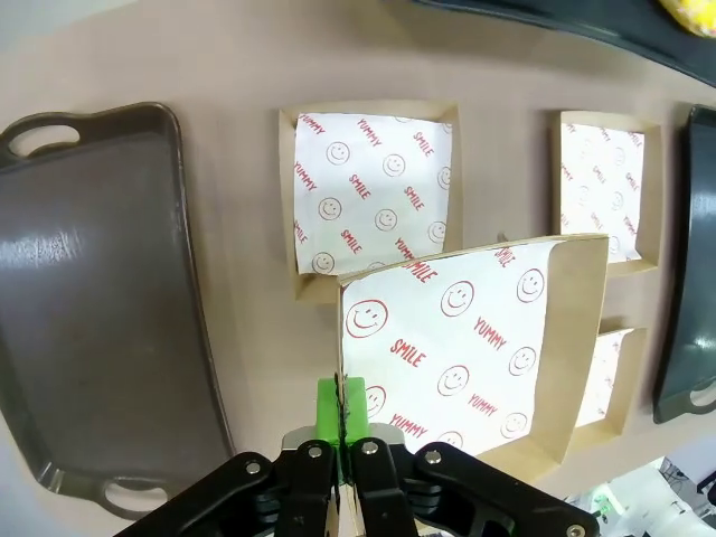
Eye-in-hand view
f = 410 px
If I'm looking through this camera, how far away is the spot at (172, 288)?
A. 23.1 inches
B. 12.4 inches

B. 12.4 inches

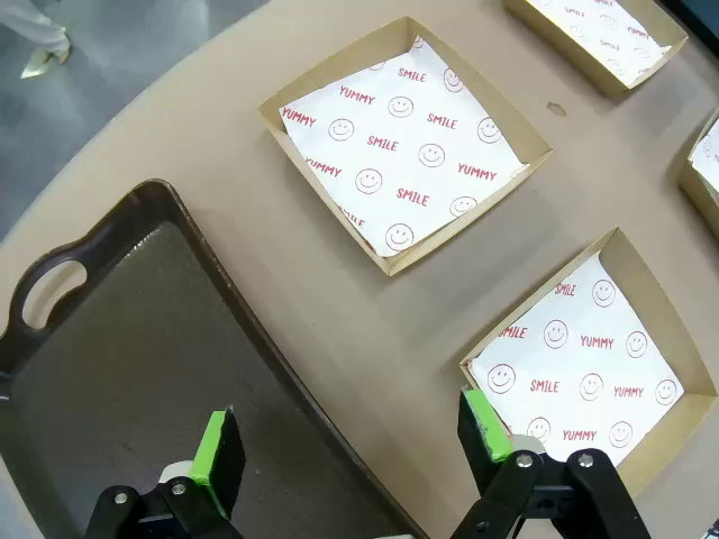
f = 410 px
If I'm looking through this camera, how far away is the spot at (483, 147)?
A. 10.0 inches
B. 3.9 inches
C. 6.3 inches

A. 10.0 inches

